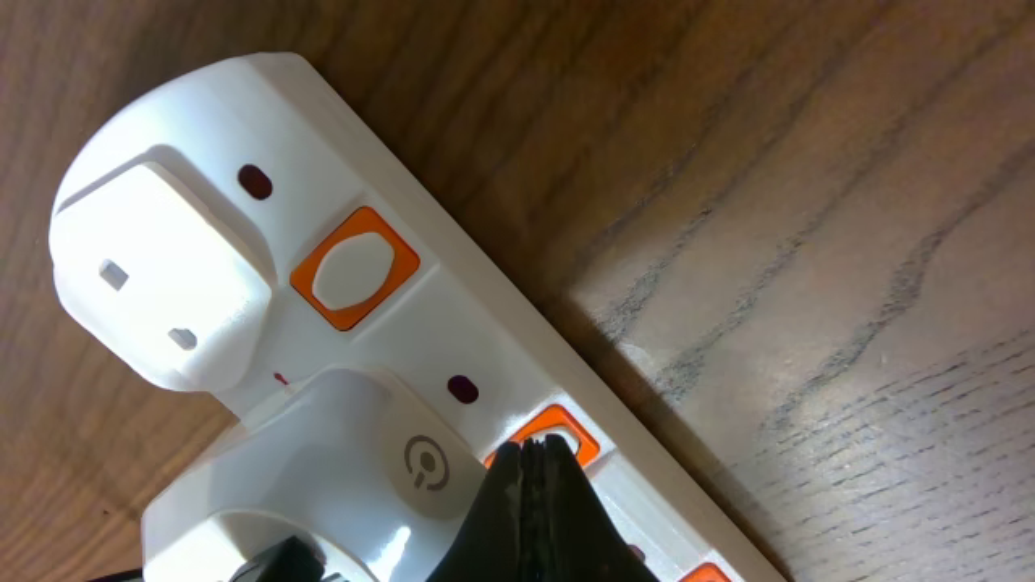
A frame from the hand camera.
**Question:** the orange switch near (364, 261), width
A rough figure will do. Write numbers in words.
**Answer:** twenty-two millimetres

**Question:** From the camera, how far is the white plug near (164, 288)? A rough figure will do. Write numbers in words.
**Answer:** one hundred four millimetres

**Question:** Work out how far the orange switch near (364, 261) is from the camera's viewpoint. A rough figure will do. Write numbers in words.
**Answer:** one hundred millimetres

